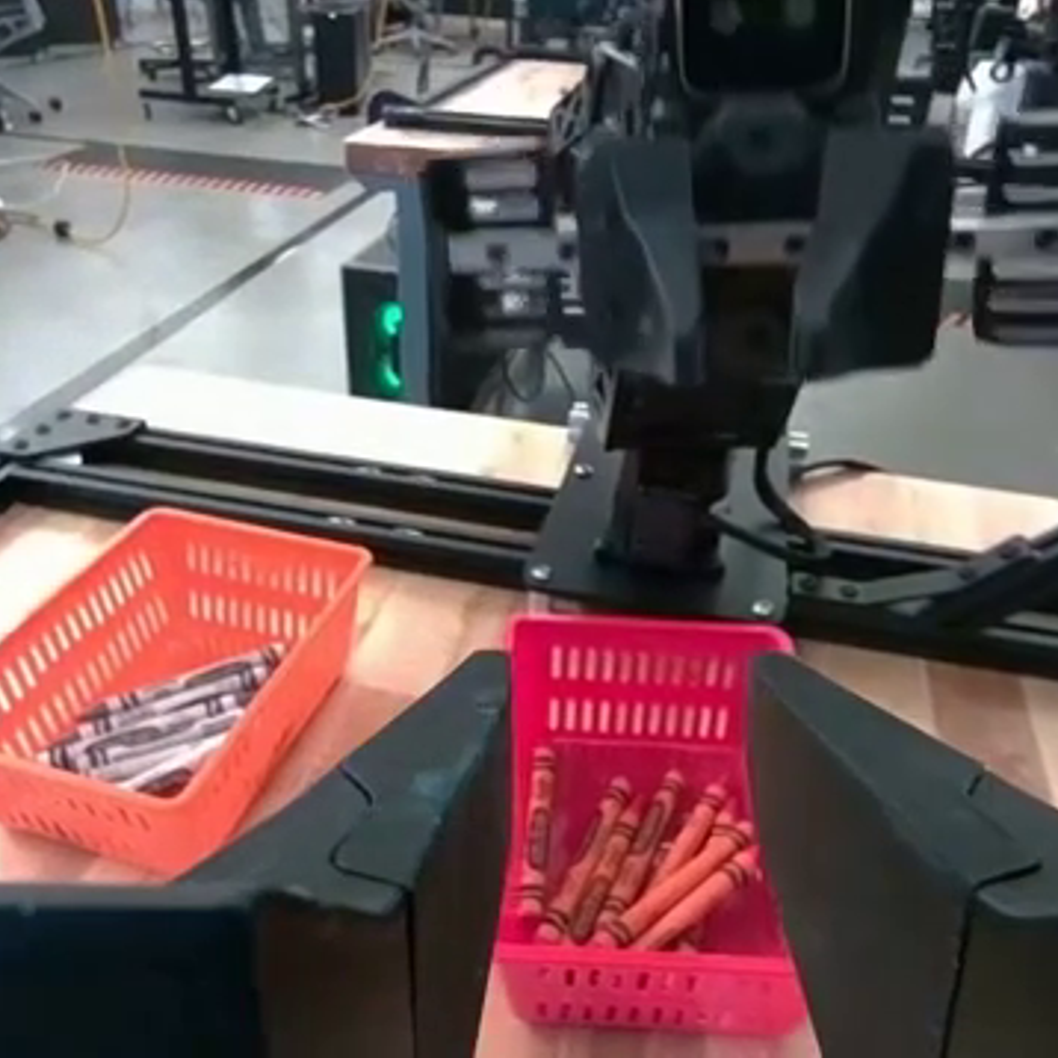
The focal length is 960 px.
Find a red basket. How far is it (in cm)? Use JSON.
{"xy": [202, 586], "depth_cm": 44.6}
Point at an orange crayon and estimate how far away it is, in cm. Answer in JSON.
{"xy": [557, 920], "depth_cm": 32.6}
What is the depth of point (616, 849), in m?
0.351
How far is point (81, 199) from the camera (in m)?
4.001
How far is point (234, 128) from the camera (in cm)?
496.0
